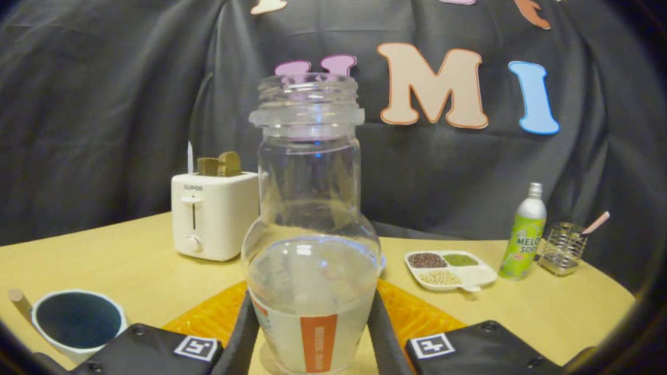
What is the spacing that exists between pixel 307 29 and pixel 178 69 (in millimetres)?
543

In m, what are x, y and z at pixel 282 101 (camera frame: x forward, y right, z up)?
(0.080, -0.017, 0.034)

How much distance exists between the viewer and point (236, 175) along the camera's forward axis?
47.0 cm

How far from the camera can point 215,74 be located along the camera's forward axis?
2.860 feet

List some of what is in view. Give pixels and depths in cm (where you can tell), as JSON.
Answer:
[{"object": "orange coaster", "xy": [415, 318], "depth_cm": 9.5}, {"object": "cup", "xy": [78, 322]}, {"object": "toaster", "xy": [214, 215], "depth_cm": 37.0}, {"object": "desk", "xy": [129, 263], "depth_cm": 30.3}, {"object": "bottle", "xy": [312, 233], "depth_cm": 9.0}]

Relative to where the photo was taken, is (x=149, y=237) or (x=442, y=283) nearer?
(x=442, y=283)

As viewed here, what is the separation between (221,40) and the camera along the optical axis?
0.85 meters

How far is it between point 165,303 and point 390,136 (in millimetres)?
712

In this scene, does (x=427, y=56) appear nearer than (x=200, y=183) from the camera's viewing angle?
No

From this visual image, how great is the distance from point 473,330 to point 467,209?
694 millimetres

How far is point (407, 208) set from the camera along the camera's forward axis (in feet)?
2.37

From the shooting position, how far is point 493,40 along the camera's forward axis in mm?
602

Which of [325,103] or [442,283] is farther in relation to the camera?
[442,283]

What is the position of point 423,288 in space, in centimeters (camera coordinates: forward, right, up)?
(32.8, 13.6, -17.3)

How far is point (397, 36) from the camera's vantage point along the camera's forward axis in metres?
0.69

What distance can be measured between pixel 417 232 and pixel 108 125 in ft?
3.37

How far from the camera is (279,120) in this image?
0.08 meters

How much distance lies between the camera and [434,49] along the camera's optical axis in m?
0.66
